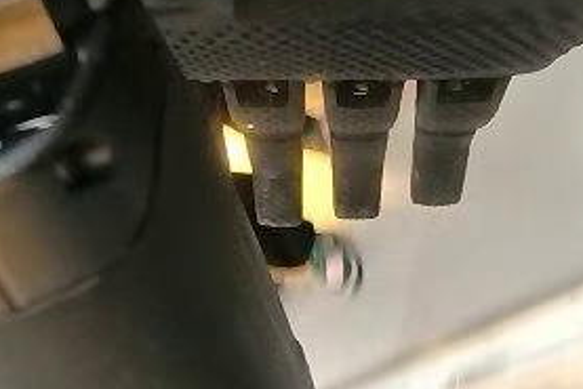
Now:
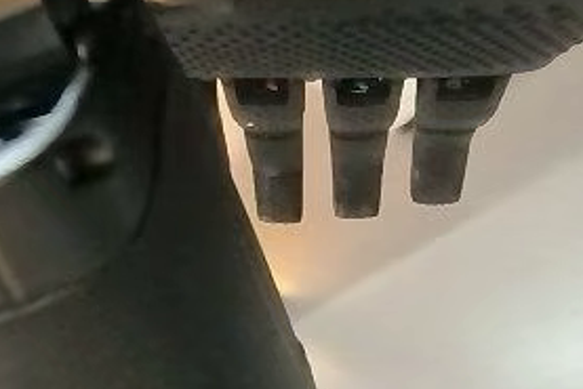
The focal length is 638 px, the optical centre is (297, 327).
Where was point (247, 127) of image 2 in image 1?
on the gripper
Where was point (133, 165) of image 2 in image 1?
on the gripper
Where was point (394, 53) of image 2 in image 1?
on the gripper
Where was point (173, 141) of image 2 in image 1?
on the gripper
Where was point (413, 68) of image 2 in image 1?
on the gripper
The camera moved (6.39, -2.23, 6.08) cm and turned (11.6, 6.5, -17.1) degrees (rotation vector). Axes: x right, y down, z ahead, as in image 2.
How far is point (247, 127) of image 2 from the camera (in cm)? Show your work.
In image 1: it moves with the camera, so can't triangulate
Depth: about 13.3 cm
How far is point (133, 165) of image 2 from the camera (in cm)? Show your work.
In image 1: it moves with the camera, so can't triangulate
Depth: about 5.2 cm
